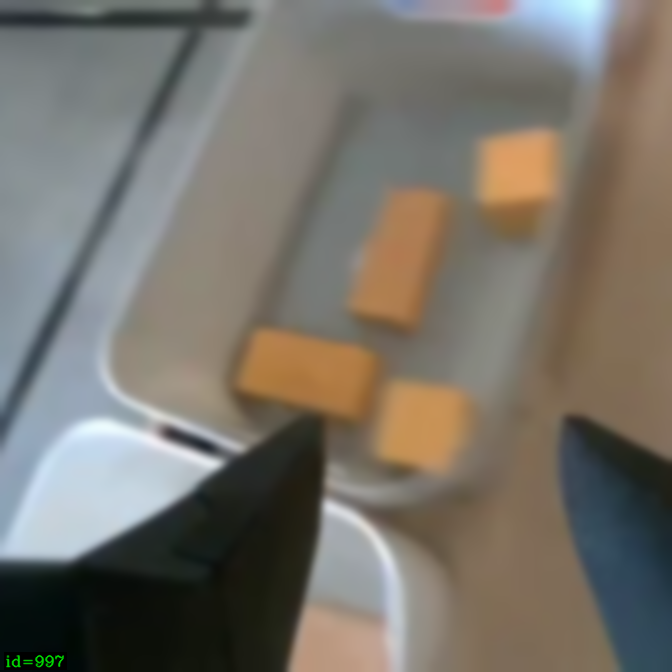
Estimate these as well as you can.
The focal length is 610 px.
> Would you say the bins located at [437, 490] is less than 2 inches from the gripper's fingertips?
no
